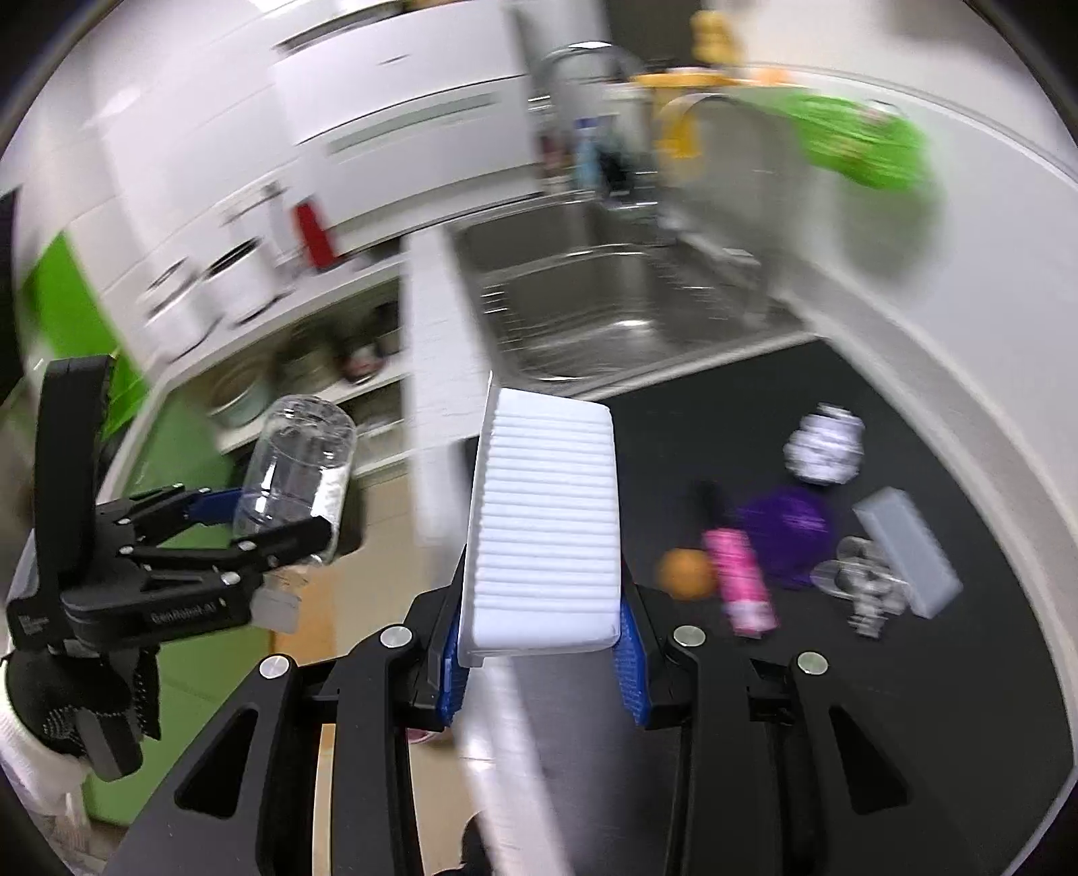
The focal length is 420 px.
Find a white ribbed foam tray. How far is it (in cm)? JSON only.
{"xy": [546, 519], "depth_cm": 10.4}
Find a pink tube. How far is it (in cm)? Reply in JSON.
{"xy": [738, 583], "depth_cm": 23.5}
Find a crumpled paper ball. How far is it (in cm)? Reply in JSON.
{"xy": [826, 449], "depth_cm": 26.4}
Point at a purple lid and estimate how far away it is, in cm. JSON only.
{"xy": [785, 529], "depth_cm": 26.6}
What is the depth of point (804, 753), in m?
0.044
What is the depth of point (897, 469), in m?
0.280
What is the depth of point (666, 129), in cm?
34.0
